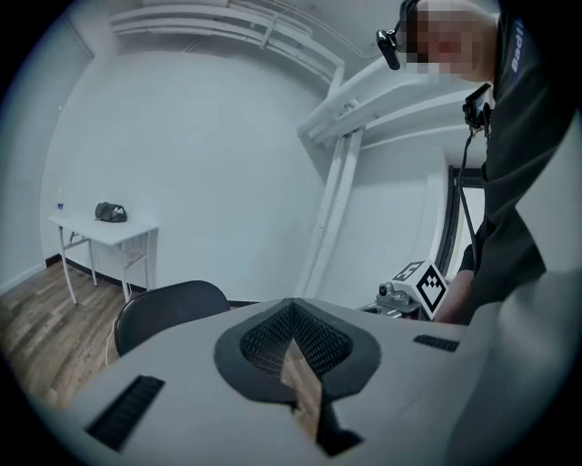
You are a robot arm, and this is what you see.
What's the distance from my viewpoint to the surface at (217, 199)?
A: 115.1 cm B: 53.8 cm
-> A
Need to know if the surface at (225, 298) is further from the camera than the surface at (231, 128).
A: No B: Yes
-> A
In the actual world, the surface at (186, 230) is how far from the surface at (170, 221)?
A: 17.7 cm B: 26.1 cm C: 38.3 cm
-> A
